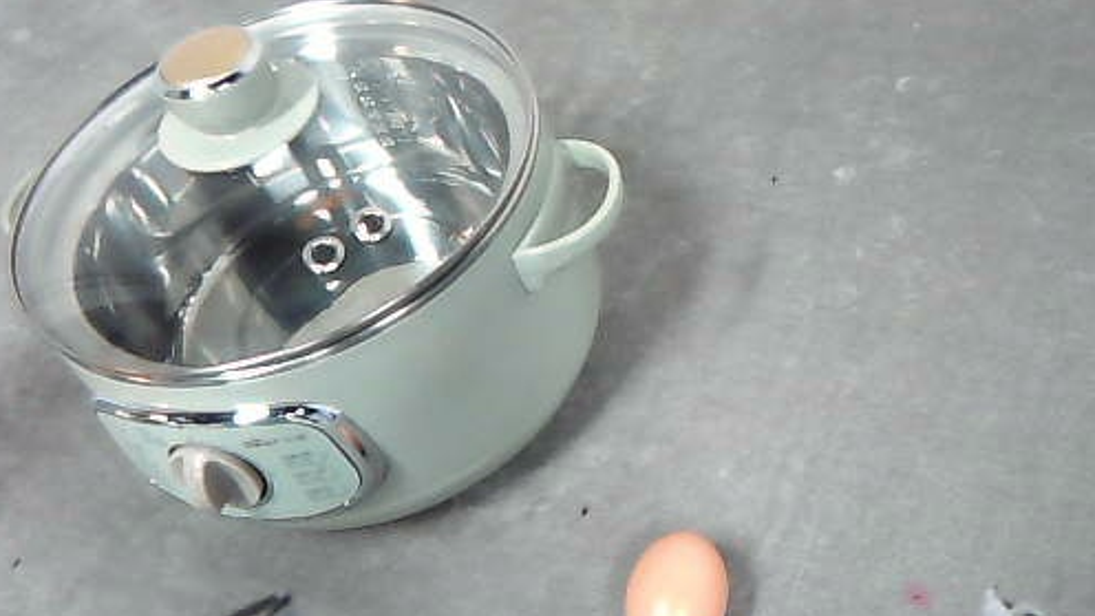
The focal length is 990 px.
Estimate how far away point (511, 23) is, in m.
0.71
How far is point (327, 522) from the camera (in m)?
0.45
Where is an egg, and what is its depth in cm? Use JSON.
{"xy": [676, 597], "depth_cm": 40.3}
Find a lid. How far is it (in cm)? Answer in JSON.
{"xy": [314, 162], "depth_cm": 51.2}
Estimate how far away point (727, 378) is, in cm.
50.6
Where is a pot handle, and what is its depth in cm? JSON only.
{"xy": [544, 257], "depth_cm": 40.8}
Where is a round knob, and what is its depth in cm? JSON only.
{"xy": [215, 478], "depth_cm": 40.6}
